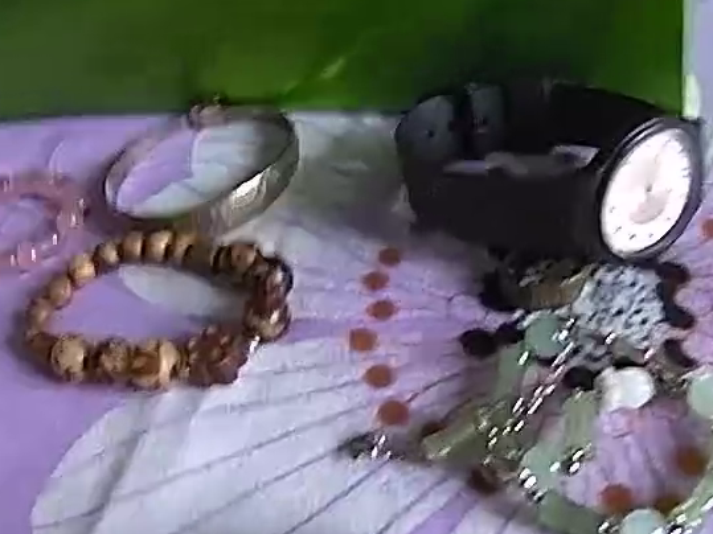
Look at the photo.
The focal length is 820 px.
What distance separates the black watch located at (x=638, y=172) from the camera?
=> Maybe 15.8 centimeters.
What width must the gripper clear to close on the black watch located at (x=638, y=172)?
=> Something like 6.8 centimeters.
